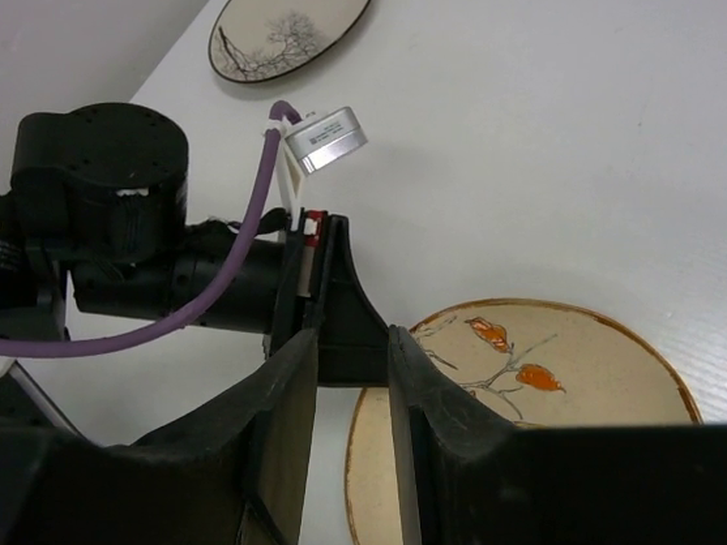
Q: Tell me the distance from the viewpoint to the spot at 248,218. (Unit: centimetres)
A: 24.3 cm.
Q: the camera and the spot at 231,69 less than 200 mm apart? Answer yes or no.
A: no
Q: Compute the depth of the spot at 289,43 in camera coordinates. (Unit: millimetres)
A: That's 559 mm.
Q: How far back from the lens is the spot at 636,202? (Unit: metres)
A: Estimated at 0.341 m.
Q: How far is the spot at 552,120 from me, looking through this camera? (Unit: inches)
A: Approximately 15.5 in.
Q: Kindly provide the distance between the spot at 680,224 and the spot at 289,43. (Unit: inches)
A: Roughly 16.9 in.
